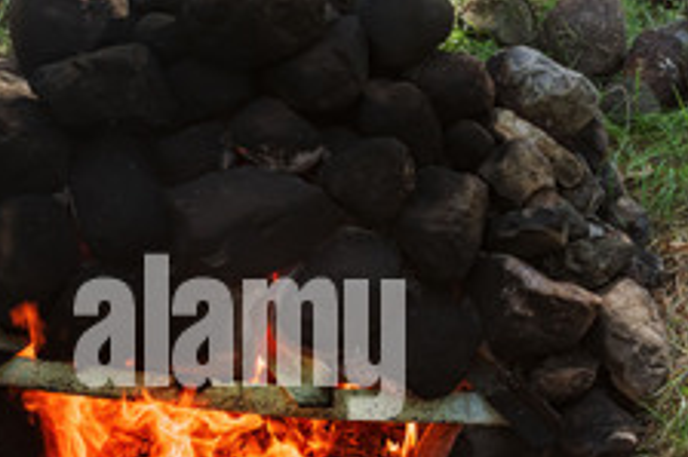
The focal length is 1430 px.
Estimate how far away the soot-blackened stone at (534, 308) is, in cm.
315.2
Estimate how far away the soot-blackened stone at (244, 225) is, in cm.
308.4
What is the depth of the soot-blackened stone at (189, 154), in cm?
314.1
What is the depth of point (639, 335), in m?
3.223
